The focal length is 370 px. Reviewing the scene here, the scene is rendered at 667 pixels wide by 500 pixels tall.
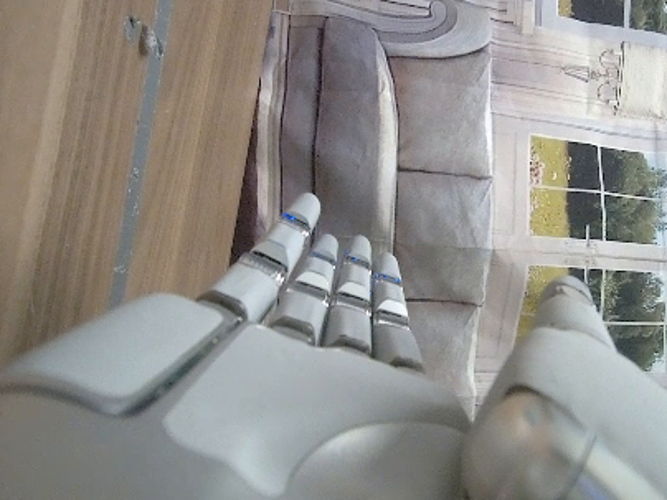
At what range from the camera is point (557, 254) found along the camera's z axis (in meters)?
0.501

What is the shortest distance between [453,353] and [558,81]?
1.453ft

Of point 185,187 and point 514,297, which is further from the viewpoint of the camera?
point 514,297

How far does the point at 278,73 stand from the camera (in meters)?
0.563

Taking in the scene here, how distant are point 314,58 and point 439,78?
0.607 ft

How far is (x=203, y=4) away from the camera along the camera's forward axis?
1.196 ft

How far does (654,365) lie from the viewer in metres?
0.491

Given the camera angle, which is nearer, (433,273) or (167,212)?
(167,212)

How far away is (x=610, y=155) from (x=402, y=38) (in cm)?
37.5

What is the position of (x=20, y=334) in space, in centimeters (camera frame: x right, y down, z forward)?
(-14.7, 3.9, 21.8)

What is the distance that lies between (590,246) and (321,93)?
0.461 meters

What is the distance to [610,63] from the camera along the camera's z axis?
0.532m

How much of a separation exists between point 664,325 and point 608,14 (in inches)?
19.17

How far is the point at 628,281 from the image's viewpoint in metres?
0.494

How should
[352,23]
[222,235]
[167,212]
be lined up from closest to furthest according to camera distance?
1. [167,212]
2. [222,235]
3. [352,23]

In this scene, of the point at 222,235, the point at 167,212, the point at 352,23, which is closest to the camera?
the point at 167,212

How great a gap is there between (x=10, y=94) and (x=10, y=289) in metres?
0.080

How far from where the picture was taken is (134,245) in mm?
310

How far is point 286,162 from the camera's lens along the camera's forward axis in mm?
556

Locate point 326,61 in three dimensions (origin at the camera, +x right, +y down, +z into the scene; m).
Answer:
(-0.004, -0.250, 0.555)

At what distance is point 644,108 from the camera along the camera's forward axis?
52.8 centimetres

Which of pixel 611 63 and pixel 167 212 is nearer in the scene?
pixel 167 212

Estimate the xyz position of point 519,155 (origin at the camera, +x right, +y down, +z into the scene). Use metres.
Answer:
(0.287, -0.136, 0.524)
